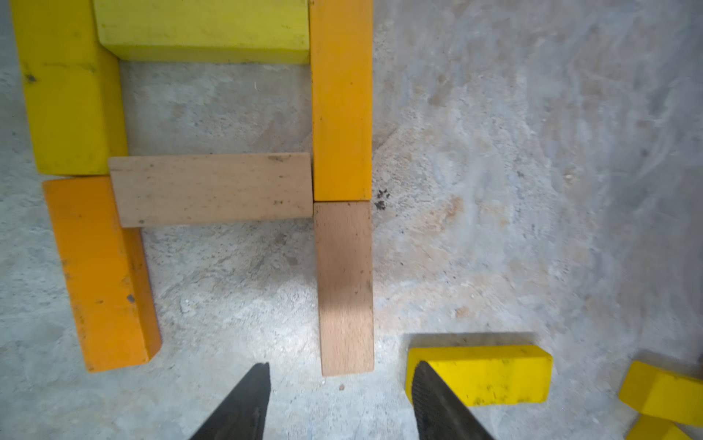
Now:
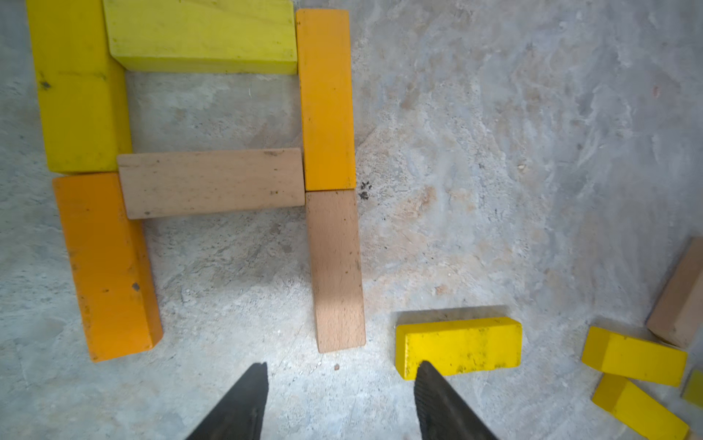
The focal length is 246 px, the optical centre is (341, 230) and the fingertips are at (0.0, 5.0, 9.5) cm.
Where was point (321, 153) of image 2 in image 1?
[332, 158]
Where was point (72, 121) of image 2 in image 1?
[60, 119]
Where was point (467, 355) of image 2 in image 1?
[487, 387]
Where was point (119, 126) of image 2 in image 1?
[111, 125]
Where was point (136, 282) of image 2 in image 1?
[131, 294]
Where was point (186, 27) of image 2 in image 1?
[183, 9]
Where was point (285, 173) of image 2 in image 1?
[292, 182]
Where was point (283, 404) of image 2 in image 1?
[284, 421]
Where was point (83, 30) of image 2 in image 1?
[69, 15]
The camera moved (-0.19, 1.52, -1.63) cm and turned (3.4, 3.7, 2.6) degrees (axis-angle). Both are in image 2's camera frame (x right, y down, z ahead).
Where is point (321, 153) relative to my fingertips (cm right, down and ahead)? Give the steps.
In image 1: (332, 158)
Lens distortion: small
Corrected for the turn = (332, 158) rotated by (-3.4, -3.7, -2.6) degrees = (313, 174)
Parallax in y = 174 − 153 = 21 px
Pixels from centre = 174 − 230 = -56 px
Depth = (focal length × move down − pixels from centre × move ahead) / parallax = (246 × 1.52 − (-56) × (-1.63)) / 21 = (373.92 − 91.28) / 21 = 282.64 / 21 = 13.5 cm
Right of the camera ≈ -1.1 cm
Down from the camera ≈ -3.9 cm
Offset = (right, down, depth) − fingertips = (-1.1, -3.9, 13.5) − (0.0, 5.0, 9.5) = (-1.1, -8.9, 4.0) cm
Is that point where the fingertips would close? no
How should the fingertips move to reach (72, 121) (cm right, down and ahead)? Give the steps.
In image 1: (60, 119)
Lens distortion: small
Corrected for the turn = (60, 119) rotated by (-3.4, -3.7, -2.6) degrees = (23, 142)
Parallax in x = 23 − 72 = -49 px
Pixels from centre = 23 − 341 = -318 px
Depth = (focal length × move right − pixels from centre × move ahead) / parallax = (246 × (-0.19) − (-318) × (-1.63)) / (-49) = (-46.74 − 518.34) / (-49) = -565.08 / (-49) = 11.5 cm
Right of the camera ≈ -12.6 cm
Down from the camera ≈ -4.8 cm
Offset = (right, down, depth) − fingertips = (-12.6, -4.8, 11.5) − (0.0, 5.0, 9.5) = (-12.6, -9.8, 2.0) cm
Is that point where the fingertips would close? no
